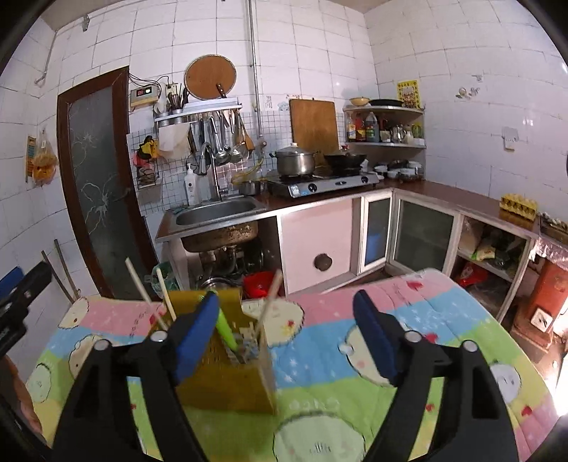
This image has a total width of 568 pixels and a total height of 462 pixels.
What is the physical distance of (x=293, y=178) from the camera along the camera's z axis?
1325mm

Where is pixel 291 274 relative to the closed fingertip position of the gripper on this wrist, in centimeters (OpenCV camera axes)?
(3.9, 22.0, 121.3)

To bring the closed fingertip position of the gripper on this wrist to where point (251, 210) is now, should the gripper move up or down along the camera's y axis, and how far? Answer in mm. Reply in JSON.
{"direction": "up", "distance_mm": 158}

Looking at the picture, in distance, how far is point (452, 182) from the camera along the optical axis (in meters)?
1.407

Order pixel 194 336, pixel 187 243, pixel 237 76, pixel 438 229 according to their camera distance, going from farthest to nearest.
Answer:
1. pixel 237 76
2. pixel 438 229
3. pixel 187 243
4. pixel 194 336

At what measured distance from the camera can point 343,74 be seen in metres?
1.574

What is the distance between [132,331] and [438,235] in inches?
61.46

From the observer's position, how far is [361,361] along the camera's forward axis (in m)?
0.286

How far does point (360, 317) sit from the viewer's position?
3.84 inches

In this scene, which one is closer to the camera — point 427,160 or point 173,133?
point 173,133

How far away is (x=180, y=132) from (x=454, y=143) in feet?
6.663

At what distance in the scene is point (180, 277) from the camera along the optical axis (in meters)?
1.002

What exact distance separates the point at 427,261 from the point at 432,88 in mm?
1462

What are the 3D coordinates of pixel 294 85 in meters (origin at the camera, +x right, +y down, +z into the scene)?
(0.073, -1.167, 1.445)

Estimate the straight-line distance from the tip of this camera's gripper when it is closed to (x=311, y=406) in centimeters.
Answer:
22.7

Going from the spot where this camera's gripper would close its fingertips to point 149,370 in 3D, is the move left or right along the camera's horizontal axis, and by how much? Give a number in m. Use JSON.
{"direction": "left", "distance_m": 0.046}

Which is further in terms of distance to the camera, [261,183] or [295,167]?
[261,183]

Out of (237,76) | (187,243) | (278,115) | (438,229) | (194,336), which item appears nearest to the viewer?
(194,336)

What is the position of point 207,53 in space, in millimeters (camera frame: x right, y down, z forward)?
(-555, -1285, 1091)

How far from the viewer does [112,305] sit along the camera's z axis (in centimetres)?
42.5

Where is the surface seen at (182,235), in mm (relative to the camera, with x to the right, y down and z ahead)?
(-463, 11, 917)

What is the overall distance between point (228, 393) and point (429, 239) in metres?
1.479

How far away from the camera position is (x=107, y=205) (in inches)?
46.18

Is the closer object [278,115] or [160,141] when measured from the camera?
[160,141]

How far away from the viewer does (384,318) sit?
83mm

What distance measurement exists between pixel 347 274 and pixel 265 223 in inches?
29.66

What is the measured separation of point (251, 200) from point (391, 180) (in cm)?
114.7
